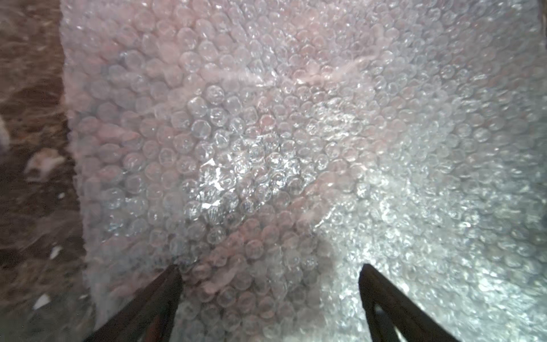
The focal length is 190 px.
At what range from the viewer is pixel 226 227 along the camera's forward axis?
105 mm

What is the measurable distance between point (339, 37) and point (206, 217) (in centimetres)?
13.9

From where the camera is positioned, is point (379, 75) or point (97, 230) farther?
point (379, 75)

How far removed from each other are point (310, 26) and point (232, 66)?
6.1 cm

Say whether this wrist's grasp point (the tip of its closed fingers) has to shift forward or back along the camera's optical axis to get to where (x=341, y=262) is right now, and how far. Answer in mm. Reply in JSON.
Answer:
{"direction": "forward", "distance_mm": 21}

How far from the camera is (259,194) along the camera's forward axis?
11.1 cm

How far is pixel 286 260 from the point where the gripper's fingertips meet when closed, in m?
0.018

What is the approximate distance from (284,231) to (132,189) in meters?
0.083

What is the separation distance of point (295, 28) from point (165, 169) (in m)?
0.115

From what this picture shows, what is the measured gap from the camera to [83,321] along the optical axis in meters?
0.088

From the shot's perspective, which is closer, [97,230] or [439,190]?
[97,230]

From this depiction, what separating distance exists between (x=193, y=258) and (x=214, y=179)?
0.040 metres

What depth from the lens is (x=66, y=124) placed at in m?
0.096

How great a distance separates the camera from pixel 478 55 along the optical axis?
0.157m

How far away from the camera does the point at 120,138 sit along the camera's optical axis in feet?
0.327

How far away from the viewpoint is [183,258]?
9.9cm

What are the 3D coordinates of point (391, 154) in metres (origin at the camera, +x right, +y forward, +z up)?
(0.082, 0.129, 0.008)

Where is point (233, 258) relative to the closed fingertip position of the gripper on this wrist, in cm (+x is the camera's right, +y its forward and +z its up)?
(-1.9, 0.9, 0.3)

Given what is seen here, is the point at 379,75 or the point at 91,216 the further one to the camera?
the point at 379,75

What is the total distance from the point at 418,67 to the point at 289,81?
0.102m

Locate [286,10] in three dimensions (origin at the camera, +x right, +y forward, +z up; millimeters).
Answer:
(11, 126, 96)

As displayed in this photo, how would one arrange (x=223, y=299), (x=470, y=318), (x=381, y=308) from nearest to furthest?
(x=381, y=308) < (x=223, y=299) < (x=470, y=318)

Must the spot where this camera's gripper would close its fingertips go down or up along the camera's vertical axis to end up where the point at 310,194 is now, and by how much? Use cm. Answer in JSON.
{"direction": "up", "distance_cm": 3.4}

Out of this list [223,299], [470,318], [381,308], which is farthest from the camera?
[470,318]

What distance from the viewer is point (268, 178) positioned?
0.369 ft

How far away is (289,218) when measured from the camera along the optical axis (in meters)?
0.113

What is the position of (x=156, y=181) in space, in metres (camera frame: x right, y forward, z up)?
(-0.059, 0.101, -0.008)
